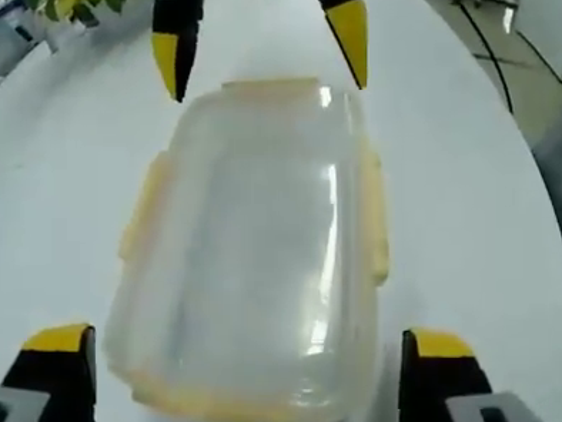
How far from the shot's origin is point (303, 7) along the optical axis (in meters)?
0.40

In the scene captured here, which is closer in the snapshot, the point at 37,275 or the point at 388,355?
the point at 388,355

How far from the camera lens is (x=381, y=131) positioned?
0.24 metres

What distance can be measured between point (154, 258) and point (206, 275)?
4.4 cm

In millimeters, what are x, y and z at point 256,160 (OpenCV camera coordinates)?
(-19, -39, 232)

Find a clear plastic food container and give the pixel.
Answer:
(253, 253)

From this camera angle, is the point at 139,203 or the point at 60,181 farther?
the point at 60,181

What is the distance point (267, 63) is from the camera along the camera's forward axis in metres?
0.32

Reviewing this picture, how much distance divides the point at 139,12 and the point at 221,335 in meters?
0.57

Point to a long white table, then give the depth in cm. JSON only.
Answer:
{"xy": [27, 210], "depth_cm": 25.2}

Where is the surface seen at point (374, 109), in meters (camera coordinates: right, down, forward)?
(0.087, -0.091, 0.253)

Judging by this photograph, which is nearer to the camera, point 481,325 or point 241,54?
point 481,325

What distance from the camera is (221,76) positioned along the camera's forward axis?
1.030ft

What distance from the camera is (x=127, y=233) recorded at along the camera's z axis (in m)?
0.22

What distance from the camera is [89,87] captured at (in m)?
0.37

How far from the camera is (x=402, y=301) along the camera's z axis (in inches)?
6.62

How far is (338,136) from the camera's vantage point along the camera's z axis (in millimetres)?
235

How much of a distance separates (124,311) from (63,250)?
0.10 m

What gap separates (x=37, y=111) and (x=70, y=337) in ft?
1.66
